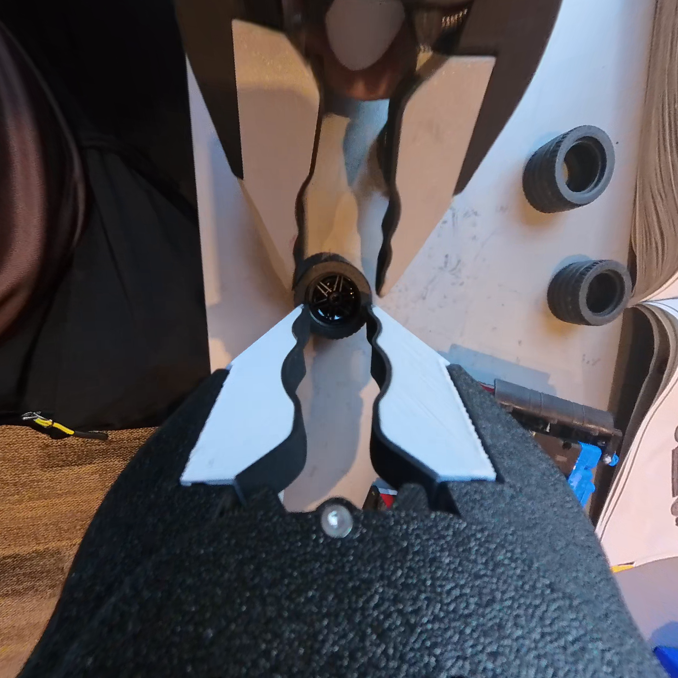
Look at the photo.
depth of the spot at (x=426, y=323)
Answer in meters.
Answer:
The camera sees the spot at (x=426, y=323) at a depth of 0.190 meters.
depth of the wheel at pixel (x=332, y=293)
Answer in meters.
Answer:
The camera sees the wheel at pixel (x=332, y=293) at a depth of 0.155 meters.
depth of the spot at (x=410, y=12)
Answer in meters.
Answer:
The camera sees the spot at (x=410, y=12) at a depth of 0.078 meters.
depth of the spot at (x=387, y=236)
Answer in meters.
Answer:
The camera sees the spot at (x=387, y=236) at a depth of 0.124 meters.
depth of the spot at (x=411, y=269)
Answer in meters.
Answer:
The camera sees the spot at (x=411, y=269) at a depth of 0.181 meters.
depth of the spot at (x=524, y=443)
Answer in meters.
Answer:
The camera sees the spot at (x=524, y=443) at a depth of 0.071 meters.
